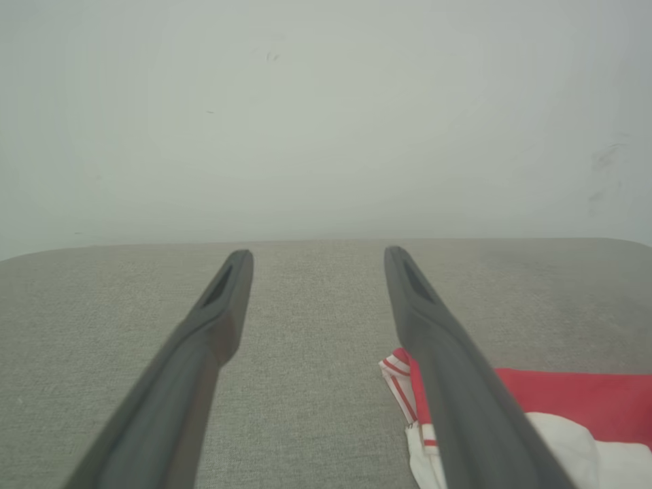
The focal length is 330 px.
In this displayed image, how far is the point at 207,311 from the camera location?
0.078 meters

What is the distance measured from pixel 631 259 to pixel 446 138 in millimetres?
372

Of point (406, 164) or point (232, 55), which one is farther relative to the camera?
point (406, 164)

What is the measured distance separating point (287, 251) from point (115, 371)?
0.251 metres

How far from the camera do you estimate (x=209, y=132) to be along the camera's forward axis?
59.0 cm

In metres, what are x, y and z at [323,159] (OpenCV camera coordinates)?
(-0.004, -0.164, 0.638)

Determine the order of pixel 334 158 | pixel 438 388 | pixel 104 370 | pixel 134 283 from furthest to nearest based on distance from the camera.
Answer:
pixel 334 158, pixel 134 283, pixel 104 370, pixel 438 388

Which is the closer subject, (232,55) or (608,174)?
(232,55)

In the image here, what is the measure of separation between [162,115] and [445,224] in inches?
23.78

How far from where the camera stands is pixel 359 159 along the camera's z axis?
647mm

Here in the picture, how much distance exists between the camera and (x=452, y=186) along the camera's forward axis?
702mm

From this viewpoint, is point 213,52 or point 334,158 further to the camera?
point 334,158

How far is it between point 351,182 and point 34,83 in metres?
0.559

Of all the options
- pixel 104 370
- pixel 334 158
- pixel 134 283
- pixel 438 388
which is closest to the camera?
pixel 438 388

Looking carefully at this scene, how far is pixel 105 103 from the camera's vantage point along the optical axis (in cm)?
54.8

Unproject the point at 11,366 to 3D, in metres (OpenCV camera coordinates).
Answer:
(-0.274, 0.107, 0.289)

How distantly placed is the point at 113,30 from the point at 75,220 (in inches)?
14.01

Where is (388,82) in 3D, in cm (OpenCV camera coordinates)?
(11.1, -29.0, 58.3)

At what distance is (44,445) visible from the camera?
0.232 meters

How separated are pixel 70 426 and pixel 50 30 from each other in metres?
0.570

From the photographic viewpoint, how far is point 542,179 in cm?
72.4

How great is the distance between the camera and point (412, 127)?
24.78 inches

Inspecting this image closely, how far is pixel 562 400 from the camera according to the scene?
0.271 meters
